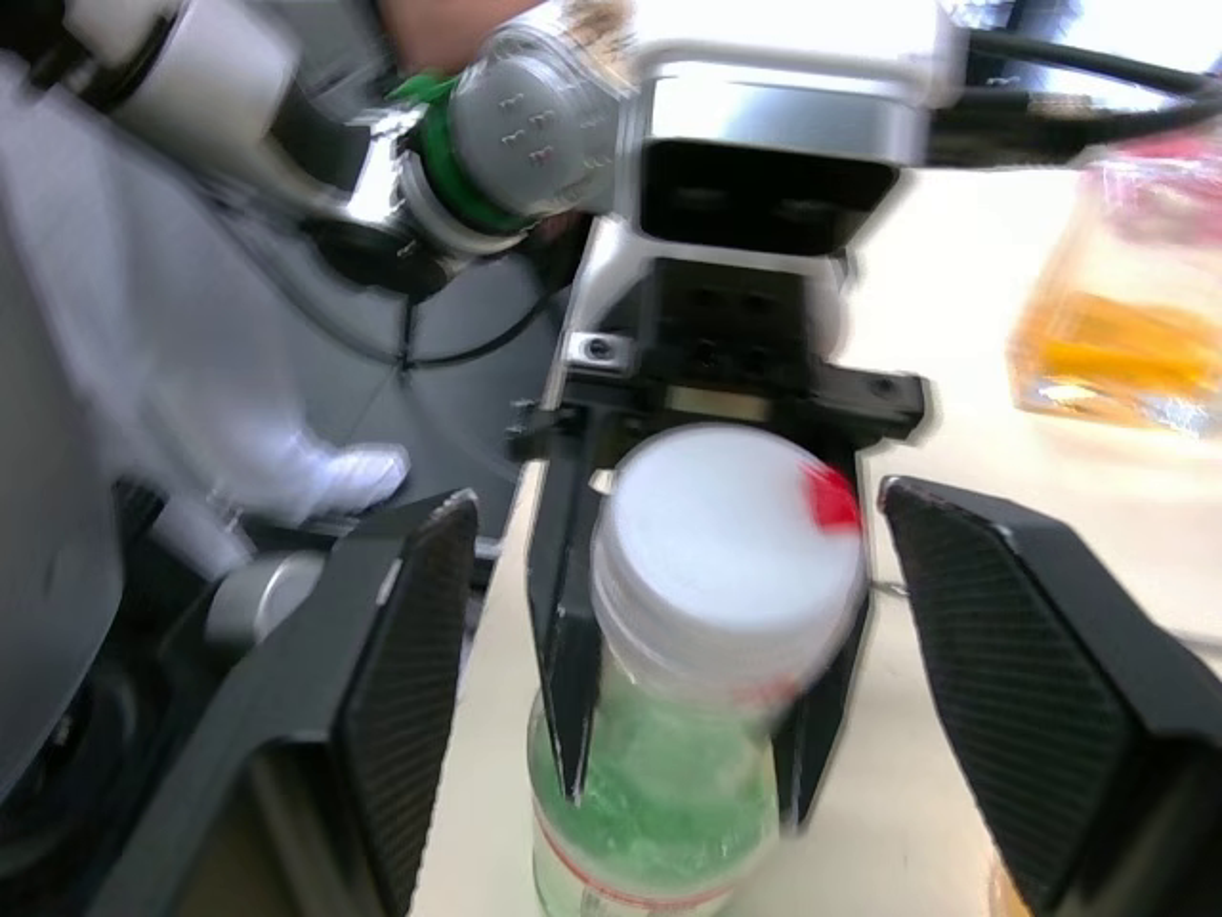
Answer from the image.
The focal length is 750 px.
1. Can I get the width of the white cap at pixel (728, 562)?
3.4 cm
2. Checking: how far is the white cap at pixel (728, 562) from my camera right now?
9.3 cm
